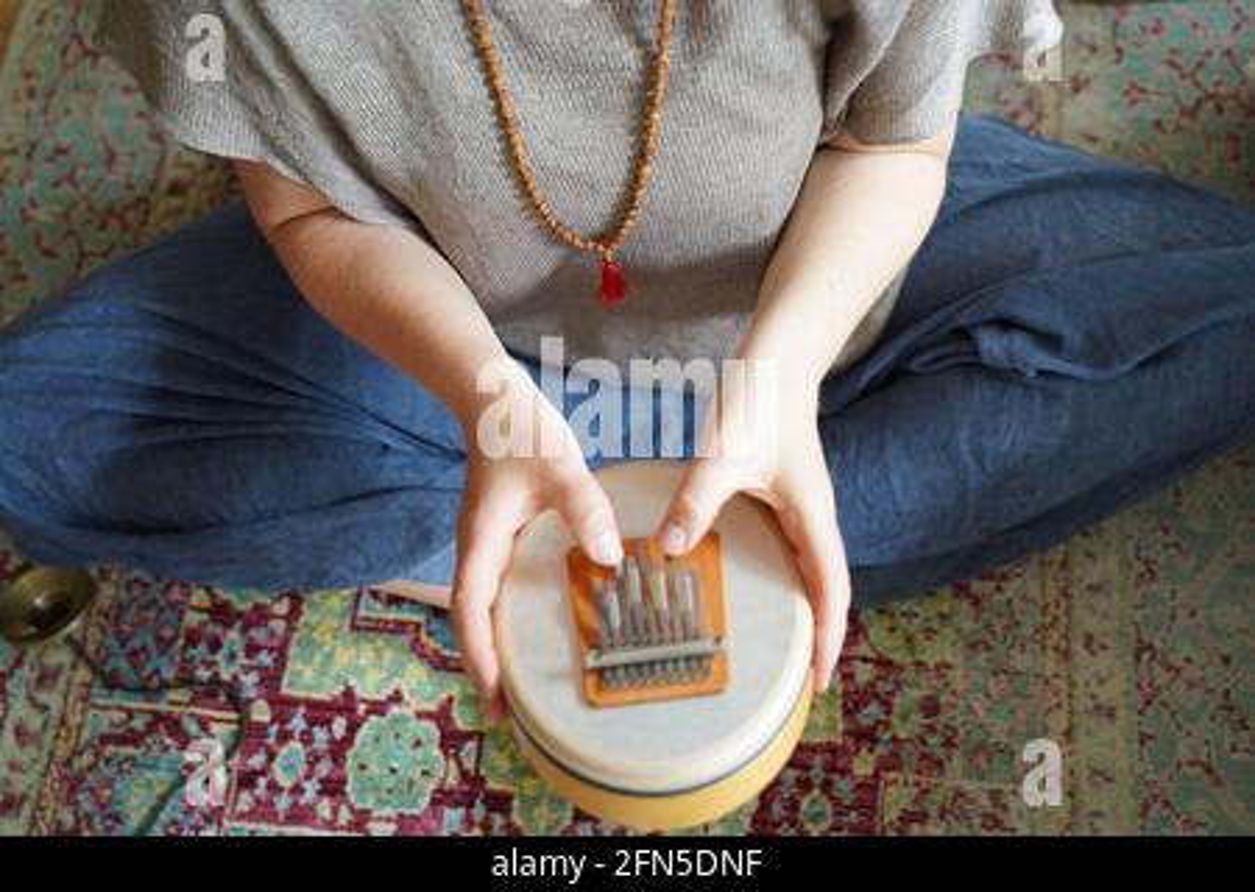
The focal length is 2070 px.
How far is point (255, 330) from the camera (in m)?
1.490
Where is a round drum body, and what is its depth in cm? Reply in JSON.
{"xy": [673, 731], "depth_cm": 112.3}
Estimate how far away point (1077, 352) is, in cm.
146.5
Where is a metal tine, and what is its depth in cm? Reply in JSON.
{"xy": [642, 614], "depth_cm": 113.0}
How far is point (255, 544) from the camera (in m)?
1.502
